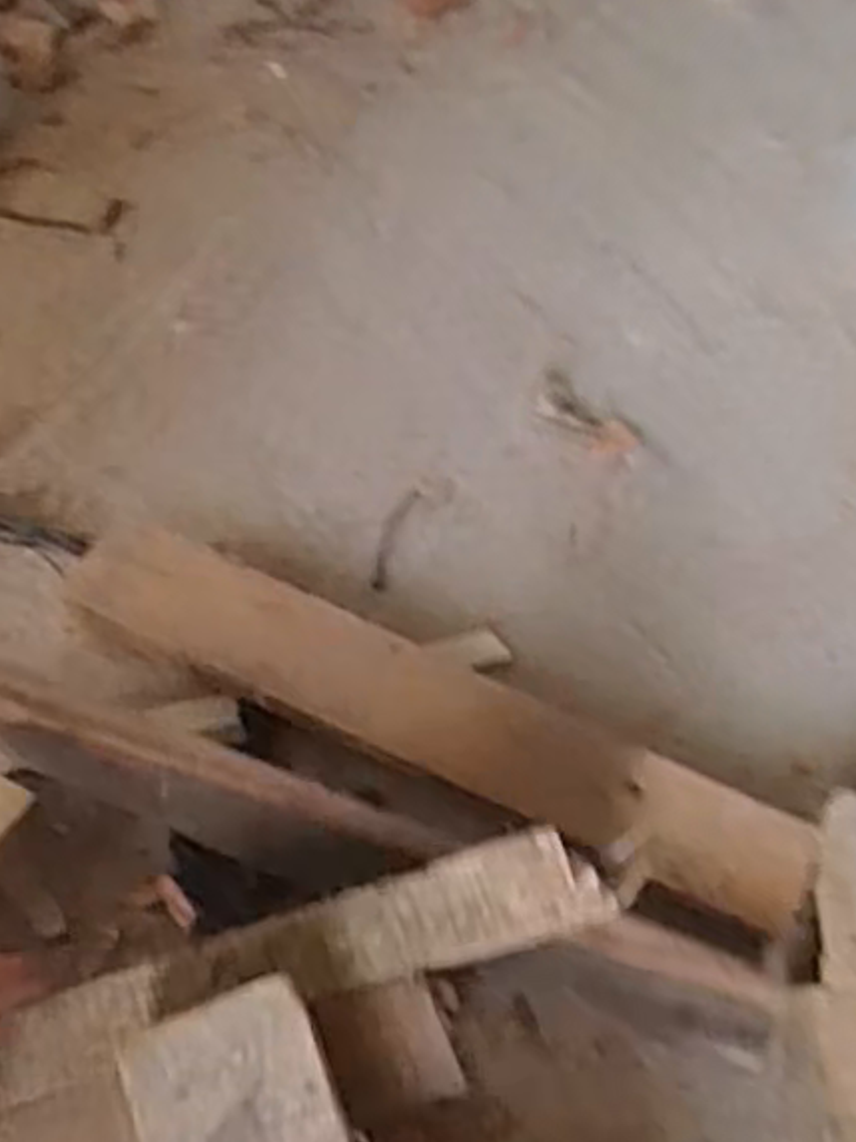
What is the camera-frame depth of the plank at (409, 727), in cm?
61.6
